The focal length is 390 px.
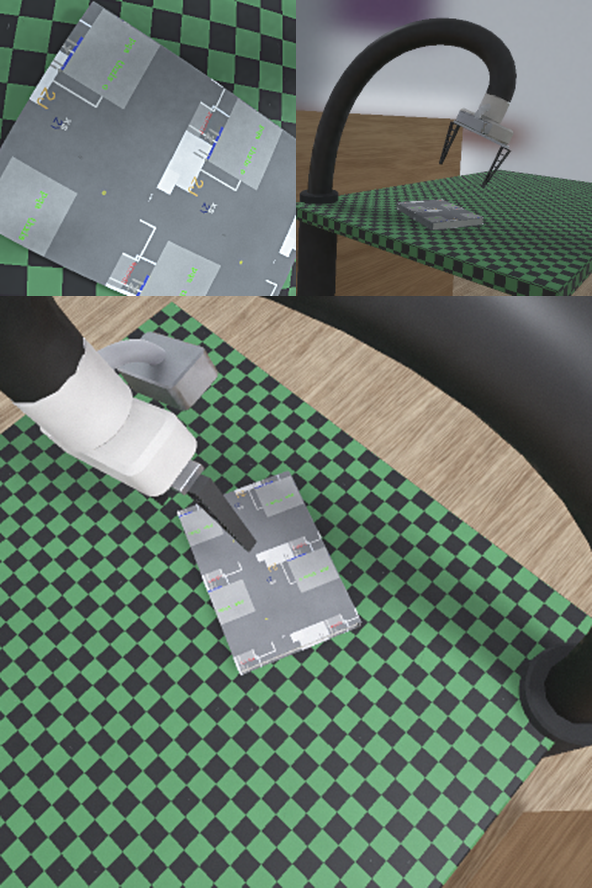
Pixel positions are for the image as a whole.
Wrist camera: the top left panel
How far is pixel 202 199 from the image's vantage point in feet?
0.654

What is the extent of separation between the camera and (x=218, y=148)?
0.666 ft

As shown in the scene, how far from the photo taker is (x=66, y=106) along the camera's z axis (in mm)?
179

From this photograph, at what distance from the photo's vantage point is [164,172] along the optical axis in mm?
193

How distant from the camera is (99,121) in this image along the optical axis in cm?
18.4

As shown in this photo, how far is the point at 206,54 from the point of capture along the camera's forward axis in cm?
22.0

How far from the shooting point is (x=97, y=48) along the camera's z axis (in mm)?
184

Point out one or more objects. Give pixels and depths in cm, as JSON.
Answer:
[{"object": "book", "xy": [154, 181], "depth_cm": 19.1}]
